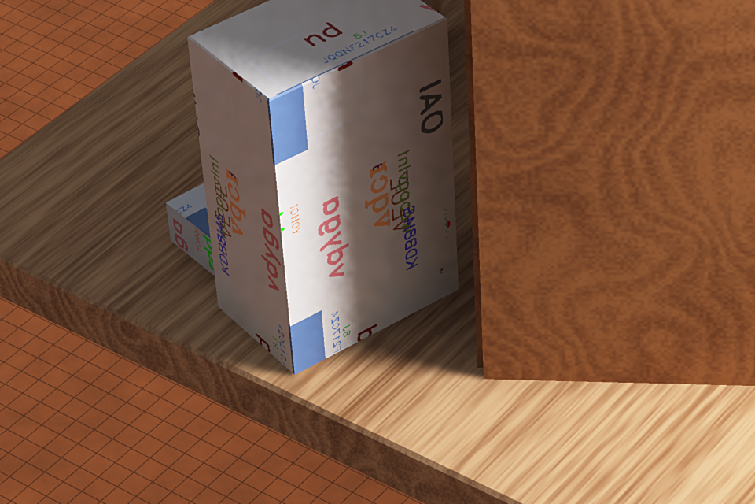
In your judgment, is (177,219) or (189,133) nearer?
(177,219)

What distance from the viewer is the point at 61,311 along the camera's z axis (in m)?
1.354

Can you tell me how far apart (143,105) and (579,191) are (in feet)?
1.123

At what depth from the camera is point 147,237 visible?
1369mm

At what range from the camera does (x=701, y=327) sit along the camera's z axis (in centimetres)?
124.0

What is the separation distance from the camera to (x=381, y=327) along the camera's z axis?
130.2 cm

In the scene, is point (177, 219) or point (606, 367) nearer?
point (606, 367)

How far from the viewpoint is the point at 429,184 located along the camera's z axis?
127.2 centimetres

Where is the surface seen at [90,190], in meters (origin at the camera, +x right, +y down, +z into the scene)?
(-0.149, -0.032, 1.402)

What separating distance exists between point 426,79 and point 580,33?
0.112 metres

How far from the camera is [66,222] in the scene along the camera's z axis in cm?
138.2

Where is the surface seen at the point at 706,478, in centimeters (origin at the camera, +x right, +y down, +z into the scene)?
(14.8, 10.1, 121.3)

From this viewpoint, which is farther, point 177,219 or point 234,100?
point 177,219

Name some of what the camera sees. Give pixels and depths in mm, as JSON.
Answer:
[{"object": "box", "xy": [326, 168], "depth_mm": 1224}]

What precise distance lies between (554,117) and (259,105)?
0.426 ft

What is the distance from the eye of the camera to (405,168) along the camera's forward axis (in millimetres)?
1256

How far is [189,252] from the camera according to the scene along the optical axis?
1352 mm
